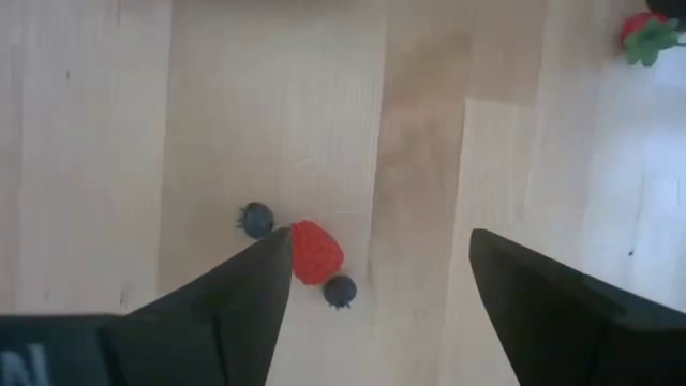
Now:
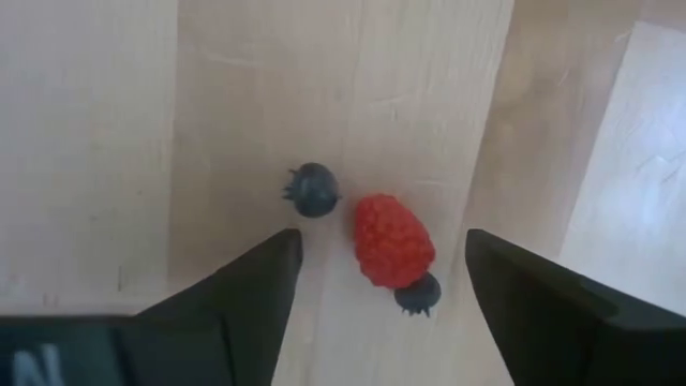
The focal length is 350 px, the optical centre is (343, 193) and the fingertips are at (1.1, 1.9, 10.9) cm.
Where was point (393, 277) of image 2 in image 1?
[317, 278]
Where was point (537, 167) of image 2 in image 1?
[419, 196]
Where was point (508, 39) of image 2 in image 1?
[382, 111]
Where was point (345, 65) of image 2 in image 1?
[274, 139]
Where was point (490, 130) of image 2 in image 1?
[379, 173]
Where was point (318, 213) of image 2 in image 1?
[260, 234]
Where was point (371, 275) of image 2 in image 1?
[301, 277]
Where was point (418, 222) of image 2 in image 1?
[333, 239]
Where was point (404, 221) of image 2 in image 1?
[323, 239]
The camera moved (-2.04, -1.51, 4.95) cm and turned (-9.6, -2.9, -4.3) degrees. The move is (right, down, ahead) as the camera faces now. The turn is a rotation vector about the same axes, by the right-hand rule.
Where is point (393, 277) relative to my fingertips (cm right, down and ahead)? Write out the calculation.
Match in image 1: (317, 278)
Lens distortion: small
With the camera's turn undone = (317, 278) rotated by (9.6, 2.9, 4.3) degrees = (331, 216)
Parallax in x = 331 - 393 = -62 px
Pixels from centre = 331 - 343 = -12 px
Depth = (focal length · move right - pixels from centre · move ahead) / parallax = (350 · (-2.04) - (-12) · 4.95) / (-62) = (-714 - (-59.4)) / (-62) = -654.6 / (-62) = 10.6 cm
Right of the camera = (x - centre x) · depth / focal length = (393 - 343) · 10.6 / 350 = 1.5 cm
Down from the camera = (y - centre y) · depth / focal length = (277 - 193) · 10.6 / 350 = 2.5 cm
From the fingertips = (right, down, depth) - fingertips = (1.5, 2.5, 10.6) - (1.1, 1.9, 10.9) = (0.4, 0.6, -0.3) cm
Between the fingers? yes
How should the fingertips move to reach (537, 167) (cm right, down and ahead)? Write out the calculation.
Match in image 1: (419, 196)
Lens distortion: small
With the camera's turn undone = (419, 196) rotated by (9.6, 2.9, 4.3) degrees = (441, 143)
Parallax in x = 441 - 537 = -96 px
Pixels from centre = 441 - 343 = 98 px
Depth = (focal length · move right - pixels from centre · move ahead) / parallax = (350 · (-2.04) - 98 · 4.95) / (-96) = (-714 - 485.1) / (-96) = -1199.1 / (-96) = 12.5 cm
Right of the camera = (x - centre x) · depth / focal length = (537 - 343) · 12.5 / 350 = 6.9 cm
Down from the camera = (y - centre y) · depth / focal length = (167 - 193) · 12.5 / 350 = -0.9 cm
From the fingertips = (right, down, depth) - fingertips = (6.9, -0.9, 12.5) - (1.1, 1.9, 10.9) = (5.8, -2.8, 1.6) cm
Between the fingers? no
